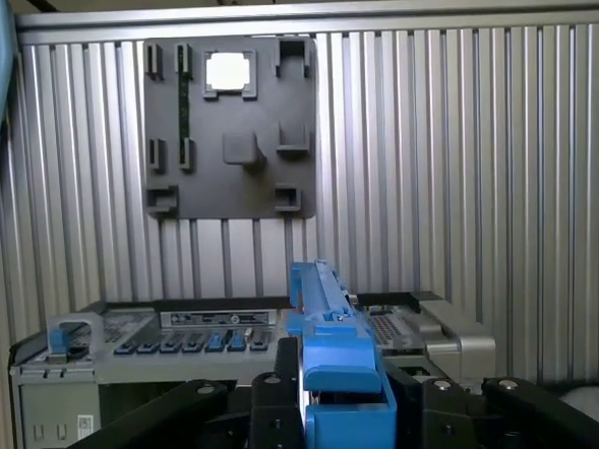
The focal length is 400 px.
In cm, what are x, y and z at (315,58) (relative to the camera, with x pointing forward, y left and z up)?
(49.5, -2.0, 20.4)

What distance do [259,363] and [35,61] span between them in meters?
0.457

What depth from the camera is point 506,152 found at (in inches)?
20.01

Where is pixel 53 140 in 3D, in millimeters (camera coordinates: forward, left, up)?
(484, 301, 103)

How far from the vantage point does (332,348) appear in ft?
0.379

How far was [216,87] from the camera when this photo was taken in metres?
0.476

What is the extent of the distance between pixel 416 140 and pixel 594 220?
0.250 meters

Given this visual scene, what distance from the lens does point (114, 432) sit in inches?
3.44

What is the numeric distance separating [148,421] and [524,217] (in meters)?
0.529

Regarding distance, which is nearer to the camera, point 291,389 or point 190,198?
point 291,389

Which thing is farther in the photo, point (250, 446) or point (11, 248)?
point (11, 248)

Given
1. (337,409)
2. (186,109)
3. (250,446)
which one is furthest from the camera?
(186,109)

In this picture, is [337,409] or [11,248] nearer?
[337,409]

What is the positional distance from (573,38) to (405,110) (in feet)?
0.756

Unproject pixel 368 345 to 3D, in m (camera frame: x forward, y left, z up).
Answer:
(0.116, -0.020, -0.035)

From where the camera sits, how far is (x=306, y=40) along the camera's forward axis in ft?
1.560

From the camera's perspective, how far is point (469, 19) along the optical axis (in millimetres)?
502

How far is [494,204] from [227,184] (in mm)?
334

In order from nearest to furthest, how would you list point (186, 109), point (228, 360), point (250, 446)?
point (250, 446)
point (228, 360)
point (186, 109)

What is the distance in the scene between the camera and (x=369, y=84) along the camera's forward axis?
0.504 m

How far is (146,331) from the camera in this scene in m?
0.432

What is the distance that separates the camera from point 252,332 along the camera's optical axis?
0.418 meters

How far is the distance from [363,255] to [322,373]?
40.2cm
